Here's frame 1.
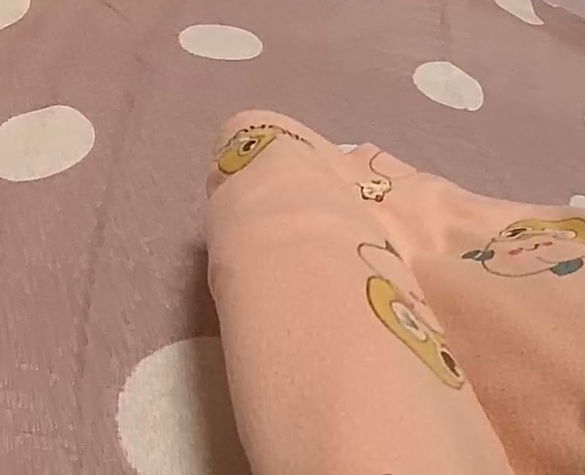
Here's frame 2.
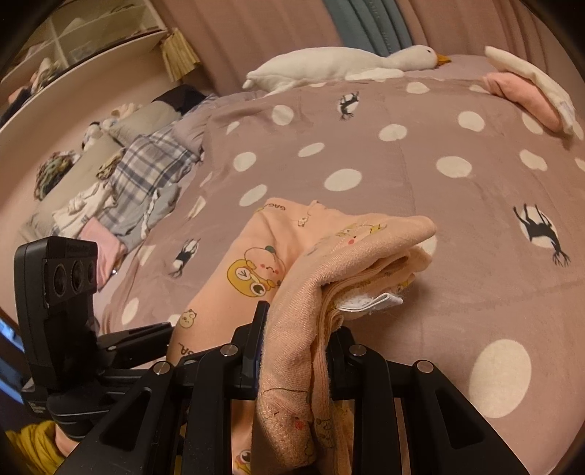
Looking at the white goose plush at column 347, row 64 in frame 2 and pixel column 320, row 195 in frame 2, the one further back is the white goose plush at column 347, row 64 in frame 2.
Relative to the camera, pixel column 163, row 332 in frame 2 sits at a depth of 15.0 cm.
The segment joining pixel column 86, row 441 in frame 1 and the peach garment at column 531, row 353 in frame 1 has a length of 14.8 cm.
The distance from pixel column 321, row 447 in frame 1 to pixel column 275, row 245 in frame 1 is 5.3 cm.
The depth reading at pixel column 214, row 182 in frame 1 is 16.6 cm.
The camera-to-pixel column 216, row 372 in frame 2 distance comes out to 6.8 cm.
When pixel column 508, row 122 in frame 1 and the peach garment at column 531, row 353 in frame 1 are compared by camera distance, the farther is pixel column 508, row 122 in frame 1.
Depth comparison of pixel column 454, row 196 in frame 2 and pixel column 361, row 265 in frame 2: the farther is pixel column 454, row 196 in frame 2.
